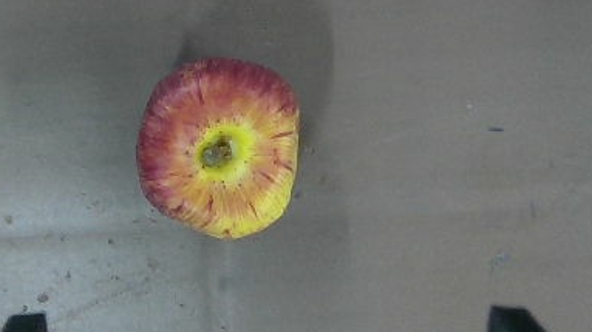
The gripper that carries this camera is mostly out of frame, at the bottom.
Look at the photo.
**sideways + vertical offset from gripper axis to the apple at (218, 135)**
left by 1.0 centimeters, then up by 2.3 centimeters

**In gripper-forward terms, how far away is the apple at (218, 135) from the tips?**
10.9 centimeters

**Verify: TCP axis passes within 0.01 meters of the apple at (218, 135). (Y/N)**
N

